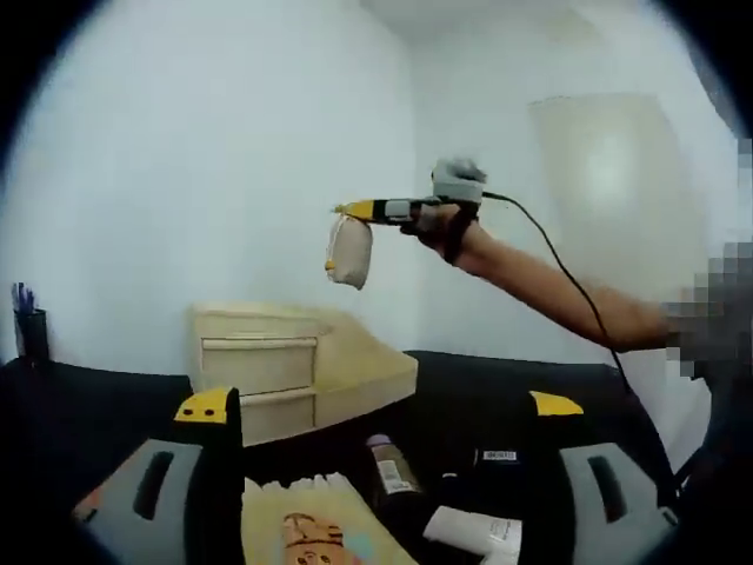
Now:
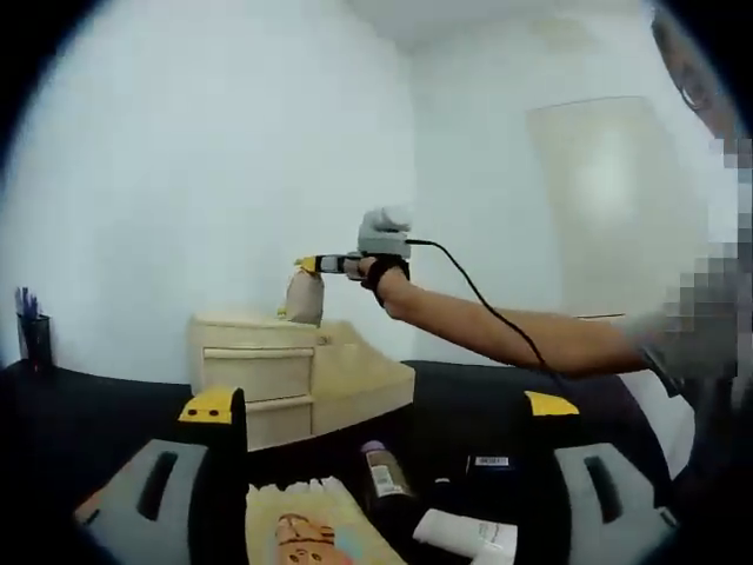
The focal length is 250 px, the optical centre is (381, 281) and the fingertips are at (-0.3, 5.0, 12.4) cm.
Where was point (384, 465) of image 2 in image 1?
[390, 460]
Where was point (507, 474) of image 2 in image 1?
[514, 468]
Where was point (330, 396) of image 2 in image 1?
[332, 387]
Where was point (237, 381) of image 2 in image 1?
[236, 374]
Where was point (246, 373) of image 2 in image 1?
[246, 365]
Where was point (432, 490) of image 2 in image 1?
[439, 485]
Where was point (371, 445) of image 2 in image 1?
[377, 439]
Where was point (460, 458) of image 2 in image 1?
[467, 451]
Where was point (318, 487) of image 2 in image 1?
[322, 484]
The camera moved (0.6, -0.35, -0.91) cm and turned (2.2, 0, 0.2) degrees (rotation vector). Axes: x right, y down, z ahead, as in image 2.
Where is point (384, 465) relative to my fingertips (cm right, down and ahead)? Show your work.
Same point in image 1: (390, 460)
Lens distortion: too large to triangulate
Depth by eye: about 16.7 cm
Right of the camera: about 0.2 cm
Down from the camera: about 15.4 cm
Offset = (right, down, depth) - fingertips = (0.2, 15.4, 16.7) - (-0.3, 5.0, 12.4) = (0.5, 10.4, 4.3) cm
Would the fingertips close on that exact spot? no
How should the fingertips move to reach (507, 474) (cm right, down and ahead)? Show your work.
Same point in image 1: (514, 468)
Lens distortion: too large to triangulate
Depth by eye: about 14.4 cm
Right of the camera: about 10.8 cm
Down from the camera: about 16.5 cm
Offset = (right, down, depth) - fingertips = (10.8, 16.5, 14.4) - (-0.3, 5.0, 12.4) = (11.1, 11.5, 2.0) cm
Would the fingertips close on that exact spot? no
